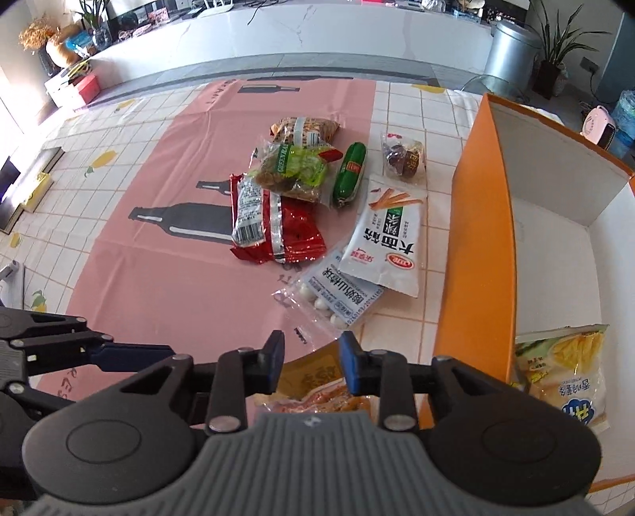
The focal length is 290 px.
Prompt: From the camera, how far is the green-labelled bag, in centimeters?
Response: 25.3

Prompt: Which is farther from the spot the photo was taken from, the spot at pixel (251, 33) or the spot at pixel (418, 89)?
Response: spot at pixel (251, 33)

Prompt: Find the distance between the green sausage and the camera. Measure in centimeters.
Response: 28.9

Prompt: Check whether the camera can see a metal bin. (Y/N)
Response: Y

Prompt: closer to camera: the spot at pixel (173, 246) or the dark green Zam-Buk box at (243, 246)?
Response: No dark green Zam-Buk box in view

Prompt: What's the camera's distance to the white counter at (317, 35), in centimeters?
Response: 123.7

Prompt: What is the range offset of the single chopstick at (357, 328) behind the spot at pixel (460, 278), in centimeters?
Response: Single chopstick not visible

